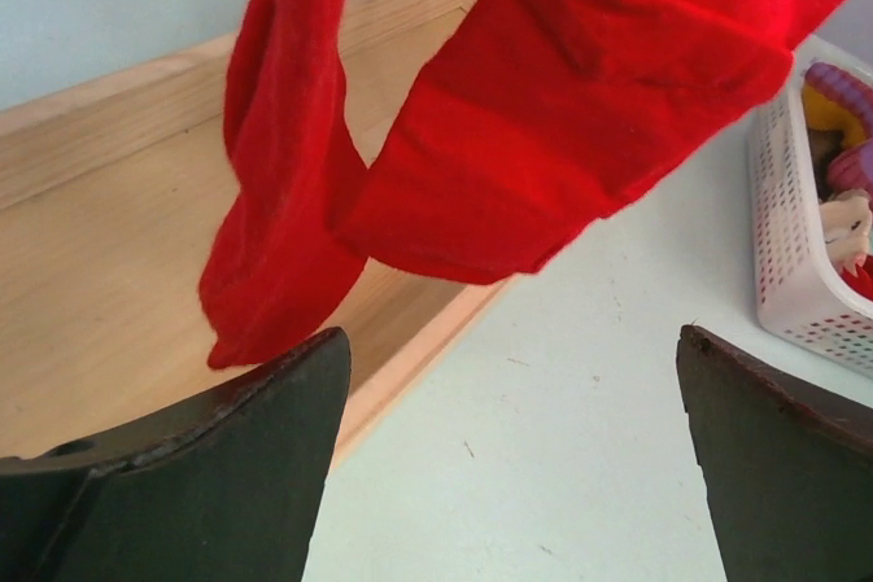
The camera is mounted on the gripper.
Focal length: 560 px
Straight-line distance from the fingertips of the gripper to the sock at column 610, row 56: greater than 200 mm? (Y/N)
N
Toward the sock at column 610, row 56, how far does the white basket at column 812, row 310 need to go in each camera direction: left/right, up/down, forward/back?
left: 196 mm; up: 67 mm; back: 300 mm
